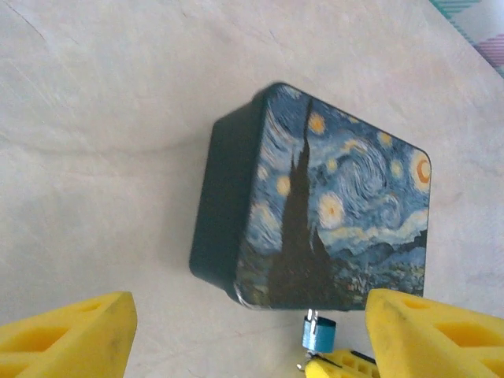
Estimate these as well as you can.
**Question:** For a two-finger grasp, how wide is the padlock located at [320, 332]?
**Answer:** 2.4 cm, roughly.

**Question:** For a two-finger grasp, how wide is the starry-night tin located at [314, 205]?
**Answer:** 12.7 cm, roughly.

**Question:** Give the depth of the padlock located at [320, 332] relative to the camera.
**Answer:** 23.2 cm.

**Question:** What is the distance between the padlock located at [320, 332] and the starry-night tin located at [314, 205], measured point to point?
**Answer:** 10.9 cm or so.

